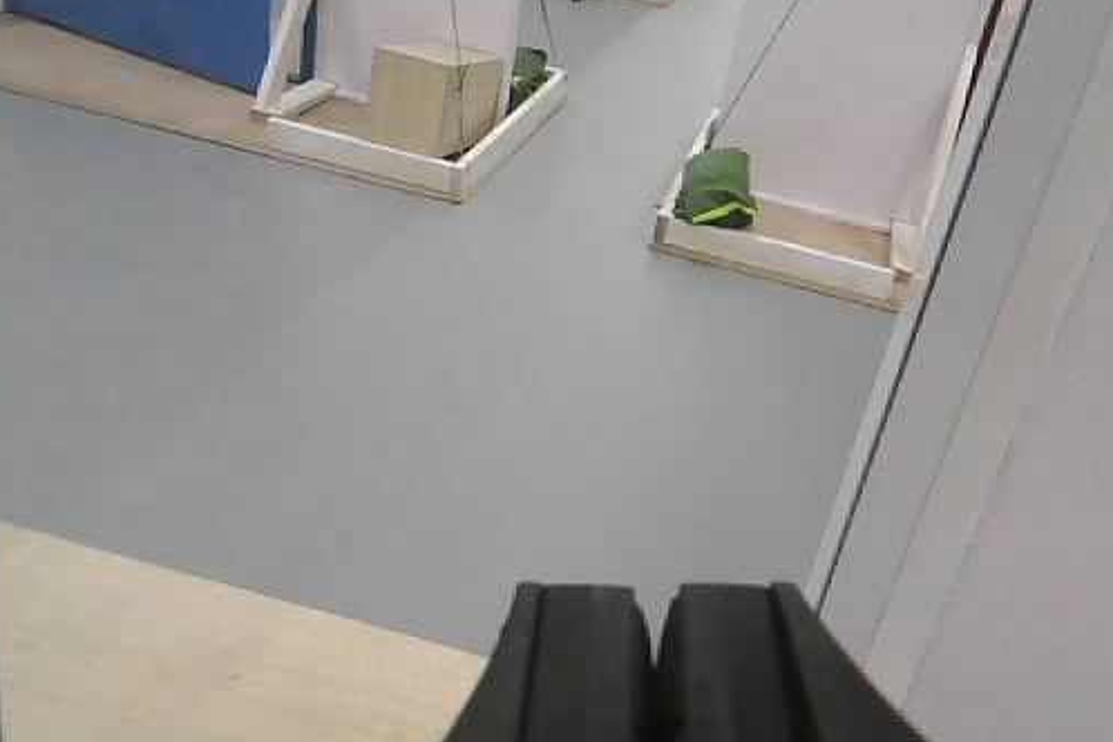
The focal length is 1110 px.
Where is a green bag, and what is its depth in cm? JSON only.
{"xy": [714, 197], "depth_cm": 277.8}
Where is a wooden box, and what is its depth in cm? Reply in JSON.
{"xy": [421, 115], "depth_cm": 285.8}
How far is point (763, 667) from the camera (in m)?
0.097
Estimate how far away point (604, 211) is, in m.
2.931
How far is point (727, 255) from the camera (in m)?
2.794
